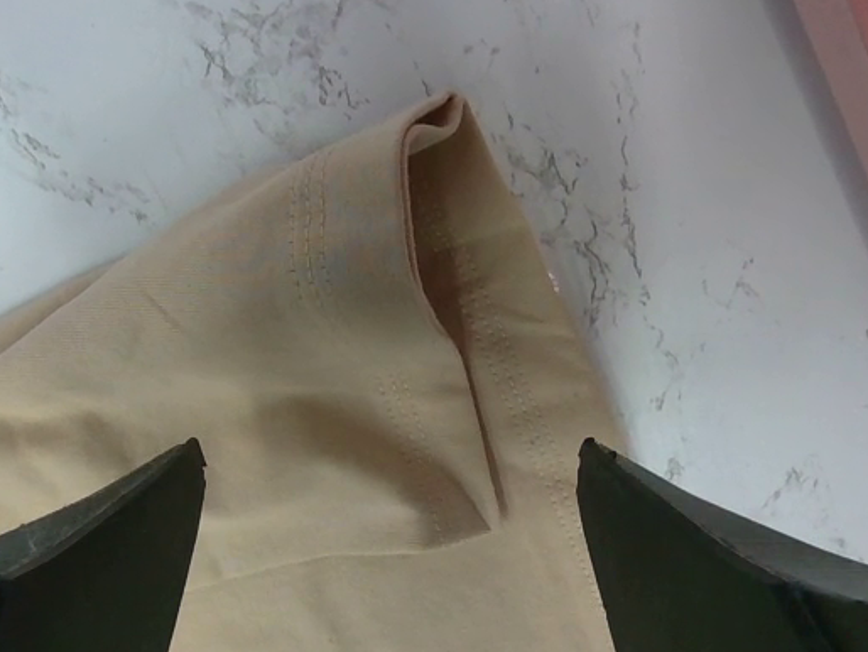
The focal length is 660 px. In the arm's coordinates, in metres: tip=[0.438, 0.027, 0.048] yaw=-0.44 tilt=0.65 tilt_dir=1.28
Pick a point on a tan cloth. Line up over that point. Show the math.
Tan cloth: at (341, 529)
Spot straight below the gripper: (402, 422)
Gap right in the image ≈ -0.018 m
Gap up in the image ≈ -0.034 m
Image right, in the arm's axes = (cos(yaw), sin(yaw)) = (cos(-0.44), sin(-0.44)) = (0.905, -0.426)
Image up, in the arm's axes = (-sin(yaw), cos(yaw)) = (0.426, 0.905)
Move = gap right × image right + gap up × image up = -0.018 × (0.905, -0.426) + (-0.034) × (0.426, 0.905) = (-0.031, -0.023) m
New position = tip + move = (0.438, 0.027) + (-0.031, -0.023) = (0.407, 0.004) m
Distance to move = √((-0.031)² + (-0.023)²) = 0.039 m
Lined up already (within 0.02 m)? 0.039 ≥ 0.02, so no
